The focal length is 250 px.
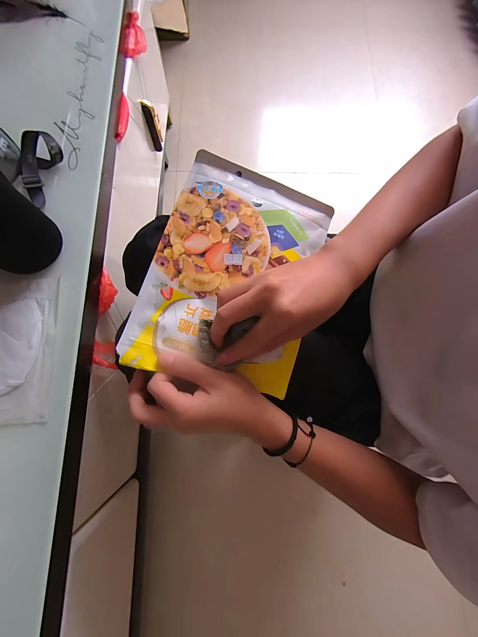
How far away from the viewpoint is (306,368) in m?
0.32

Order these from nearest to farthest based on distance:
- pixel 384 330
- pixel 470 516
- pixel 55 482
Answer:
pixel 470 516, pixel 384 330, pixel 55 482

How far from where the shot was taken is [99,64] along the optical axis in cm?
45.8

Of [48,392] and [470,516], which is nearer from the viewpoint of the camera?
[470,516]

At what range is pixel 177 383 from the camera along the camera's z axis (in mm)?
249

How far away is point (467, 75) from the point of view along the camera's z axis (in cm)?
109.1

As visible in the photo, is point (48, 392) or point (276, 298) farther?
point (48, 392)

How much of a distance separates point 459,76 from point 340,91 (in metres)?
0.50

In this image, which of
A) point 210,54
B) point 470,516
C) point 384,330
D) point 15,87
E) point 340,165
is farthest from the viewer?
point 340,165

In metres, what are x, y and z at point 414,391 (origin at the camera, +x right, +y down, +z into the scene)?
(0.183, 0.076, 0.260)

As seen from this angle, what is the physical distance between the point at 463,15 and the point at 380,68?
0.37 m

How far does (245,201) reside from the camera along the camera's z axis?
29.1 cm

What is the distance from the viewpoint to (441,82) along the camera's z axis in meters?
1.12

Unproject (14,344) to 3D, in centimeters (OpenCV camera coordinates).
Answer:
(-29.2, 3.3, 32.6)

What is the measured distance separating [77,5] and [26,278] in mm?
631

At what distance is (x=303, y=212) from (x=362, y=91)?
4.475ft

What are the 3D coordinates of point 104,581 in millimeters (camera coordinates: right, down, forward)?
(-288, 565, 535)

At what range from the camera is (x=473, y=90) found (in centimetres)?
109.7

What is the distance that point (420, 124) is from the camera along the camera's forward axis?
1212mm

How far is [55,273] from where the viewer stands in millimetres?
357

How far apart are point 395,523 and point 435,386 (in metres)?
0.16

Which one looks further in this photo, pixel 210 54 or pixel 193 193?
pixel 210 54

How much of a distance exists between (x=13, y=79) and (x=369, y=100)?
139.3cm
